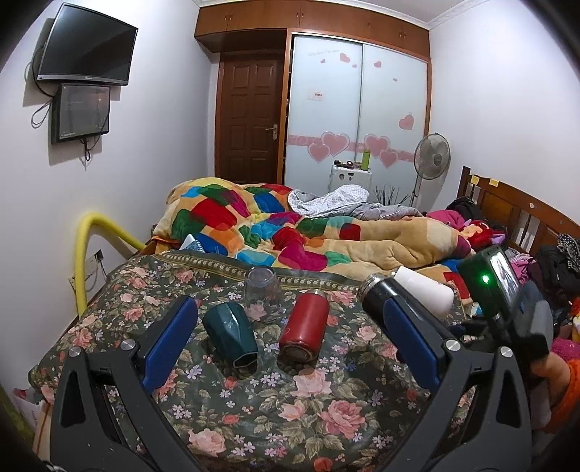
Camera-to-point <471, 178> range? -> 1.2 meters
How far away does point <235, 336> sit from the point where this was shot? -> 0.3 meters
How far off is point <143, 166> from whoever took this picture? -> 1.4 meters
